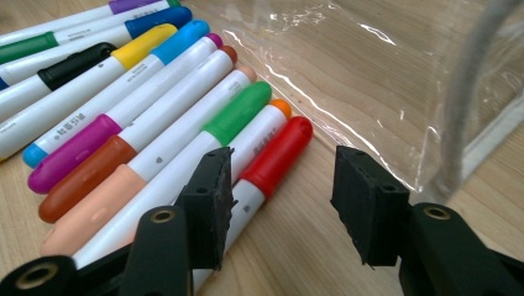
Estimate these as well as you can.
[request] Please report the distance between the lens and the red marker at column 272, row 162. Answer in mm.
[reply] It's roughly 128 mm from the lens.
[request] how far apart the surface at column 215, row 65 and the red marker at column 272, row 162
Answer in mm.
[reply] Looks like 76 mm.
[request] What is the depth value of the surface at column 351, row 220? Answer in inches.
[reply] Maybe 3 in.
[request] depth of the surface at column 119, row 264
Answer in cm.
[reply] 6 cm, roughly.
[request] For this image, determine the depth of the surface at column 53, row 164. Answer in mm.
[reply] The camera is 126 mm from the surface at column 53, row 164.
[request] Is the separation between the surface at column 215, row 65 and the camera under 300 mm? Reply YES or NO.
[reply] YES
